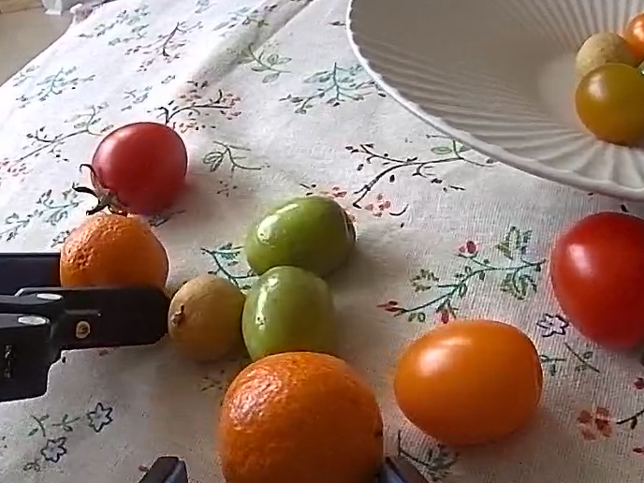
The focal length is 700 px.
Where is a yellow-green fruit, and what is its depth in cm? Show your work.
Location: (209, 305)
Endpoints: (204, 362), (208, 276)
Size in pixels = √((208 − 204)² + (362 − 276)²) = 86 px
Real size ≈ 2.6 cm
Depth = focal length × real size ÷ size in pixels = 700 × 2.6 ÷ 86 = 21.2 cm
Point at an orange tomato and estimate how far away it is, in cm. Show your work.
Location: (469, 382)
Endpoints: (468, 320), (468, 445)
Size in pixels = 445 − 320 = 125 px
Real size ≈ 3.0 cm
Depth = focal length × real size ÷ size in pixels = 700 × 3.0 ÷ 125 = 16.8 cm
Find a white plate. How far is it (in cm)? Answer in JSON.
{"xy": [474, 26], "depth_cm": 26.0}
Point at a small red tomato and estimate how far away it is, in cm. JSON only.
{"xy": [614, 271], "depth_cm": 16.2}
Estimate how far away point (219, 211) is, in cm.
26.6
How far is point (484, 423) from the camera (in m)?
0.156
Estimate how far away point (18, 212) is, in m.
0.308
